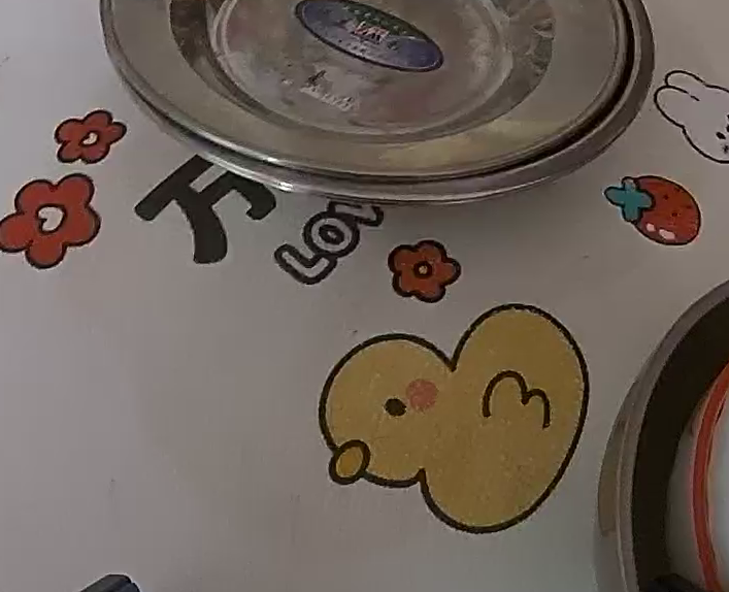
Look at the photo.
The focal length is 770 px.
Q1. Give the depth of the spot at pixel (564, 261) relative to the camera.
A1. ~0.219 m

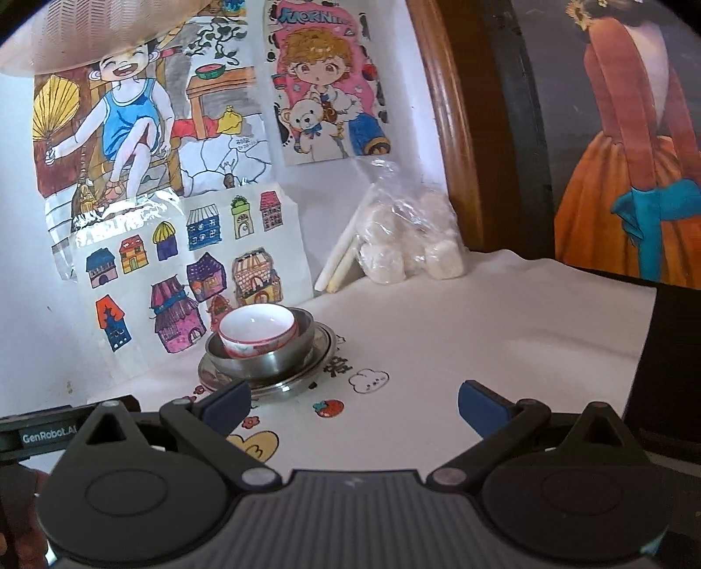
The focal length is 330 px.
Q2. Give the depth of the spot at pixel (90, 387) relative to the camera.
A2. ~0.367 m

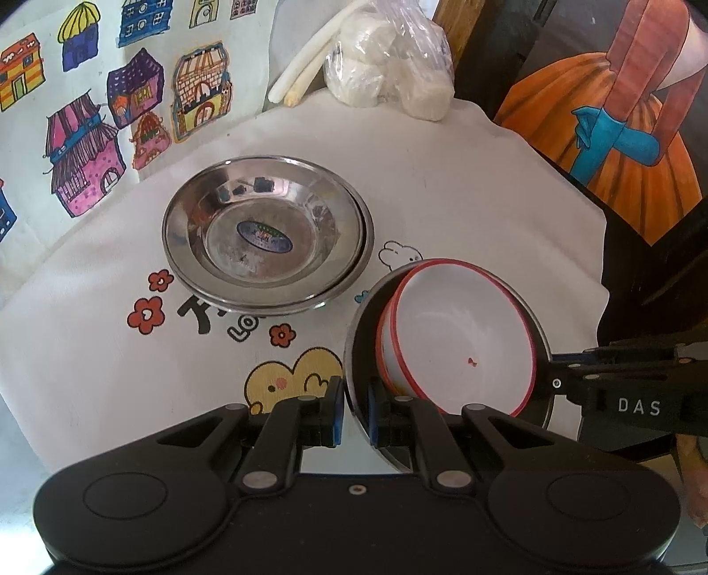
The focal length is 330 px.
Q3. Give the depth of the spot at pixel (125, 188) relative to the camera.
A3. ~0.263 m

